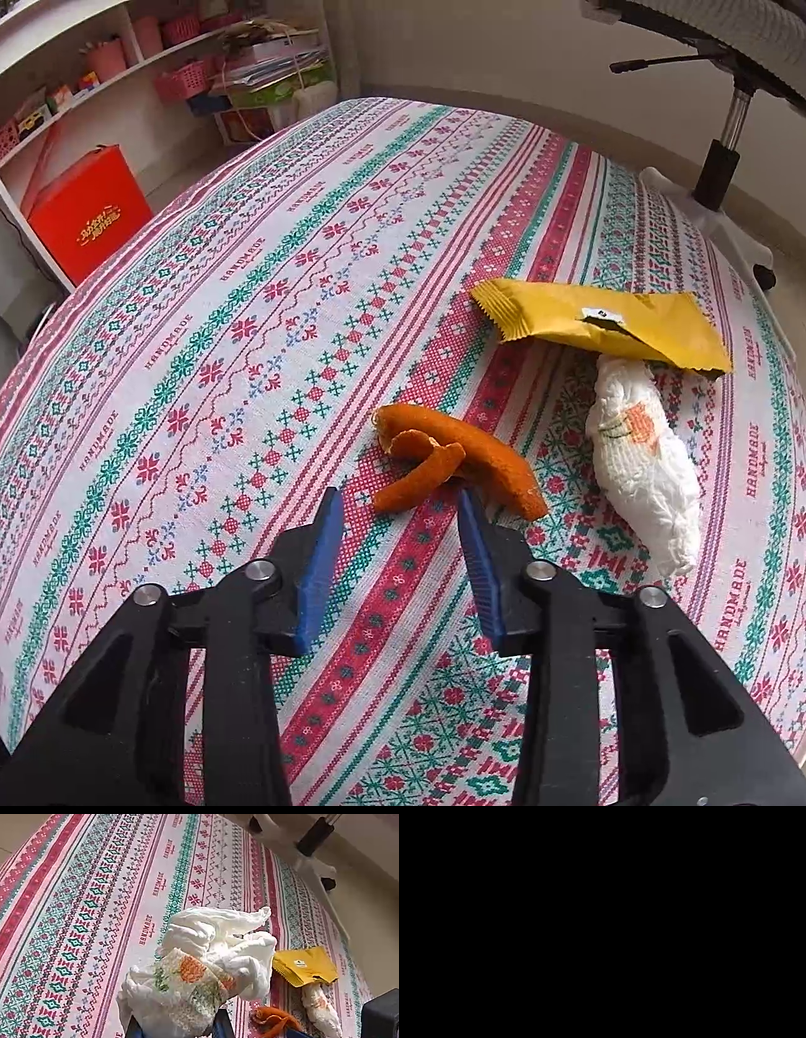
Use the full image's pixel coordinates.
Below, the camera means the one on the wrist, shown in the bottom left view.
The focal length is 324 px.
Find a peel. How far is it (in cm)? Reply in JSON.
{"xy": [270, 1014], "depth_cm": 34.7}
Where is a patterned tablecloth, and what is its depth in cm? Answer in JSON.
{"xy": [61, 930], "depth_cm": 32.0}
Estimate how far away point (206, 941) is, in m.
0.12
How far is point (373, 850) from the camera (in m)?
1.24
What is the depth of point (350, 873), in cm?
127.1
